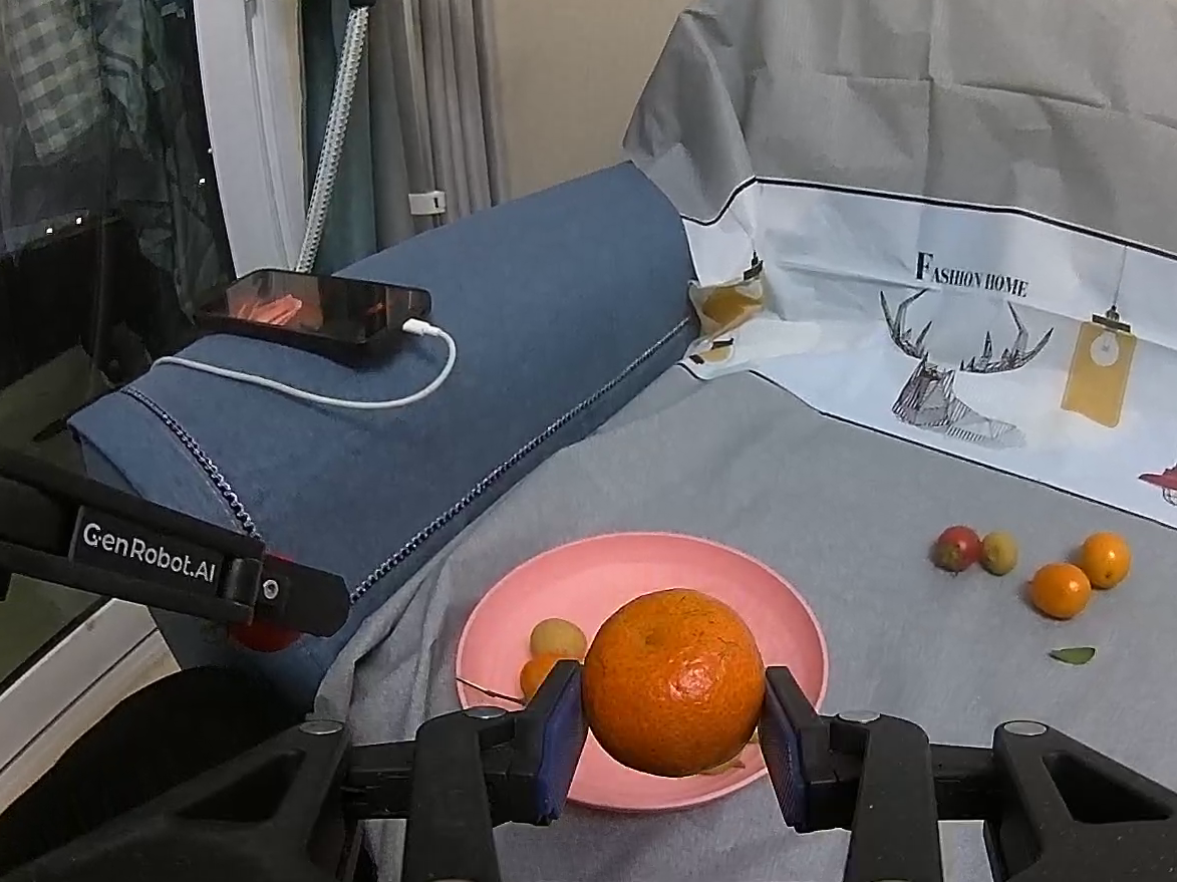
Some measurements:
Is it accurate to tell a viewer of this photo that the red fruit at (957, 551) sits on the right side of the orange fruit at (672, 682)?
yes

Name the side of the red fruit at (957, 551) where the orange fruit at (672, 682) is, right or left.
left

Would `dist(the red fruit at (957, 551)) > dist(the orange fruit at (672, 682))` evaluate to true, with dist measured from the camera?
yes

